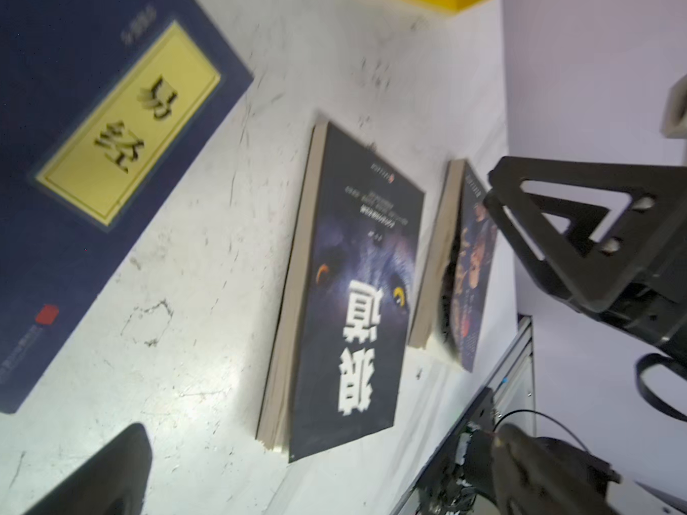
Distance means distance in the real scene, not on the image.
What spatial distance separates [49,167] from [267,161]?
11.7 cm

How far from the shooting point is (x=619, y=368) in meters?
0.630

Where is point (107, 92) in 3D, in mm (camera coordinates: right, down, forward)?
(-104, -68, 143)

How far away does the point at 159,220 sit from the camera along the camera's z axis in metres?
0.176

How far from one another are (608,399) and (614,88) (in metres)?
0.507

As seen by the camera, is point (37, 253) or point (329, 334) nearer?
point (37, 253)

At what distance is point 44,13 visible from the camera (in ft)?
0.409

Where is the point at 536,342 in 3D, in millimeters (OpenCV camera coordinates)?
(379, 156, 702)

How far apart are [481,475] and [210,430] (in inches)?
14.47

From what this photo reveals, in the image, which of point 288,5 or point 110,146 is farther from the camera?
point 288,5

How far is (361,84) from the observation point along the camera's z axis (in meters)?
0.289

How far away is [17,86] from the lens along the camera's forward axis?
123mm

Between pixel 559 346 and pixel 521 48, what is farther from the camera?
pixel 559 346

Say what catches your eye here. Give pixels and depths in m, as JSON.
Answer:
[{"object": "navy book", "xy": [6, 162], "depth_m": 0.123}]

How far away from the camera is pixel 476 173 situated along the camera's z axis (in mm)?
427

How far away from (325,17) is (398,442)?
1.206 feet

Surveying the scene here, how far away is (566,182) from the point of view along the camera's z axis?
175 millimetres

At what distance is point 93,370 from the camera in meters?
0.158
